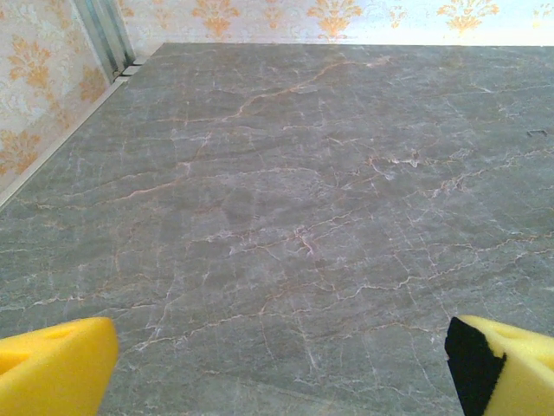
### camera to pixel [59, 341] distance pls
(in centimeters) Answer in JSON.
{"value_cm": 7.6}

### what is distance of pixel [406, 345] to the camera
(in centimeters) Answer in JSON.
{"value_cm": 16.5}

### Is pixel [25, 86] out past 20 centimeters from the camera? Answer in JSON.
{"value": true}

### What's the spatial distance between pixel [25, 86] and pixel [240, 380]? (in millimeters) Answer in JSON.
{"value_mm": 371}

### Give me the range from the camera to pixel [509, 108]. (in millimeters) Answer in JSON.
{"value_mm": 295}

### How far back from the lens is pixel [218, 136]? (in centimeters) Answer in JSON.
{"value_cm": 29.6}

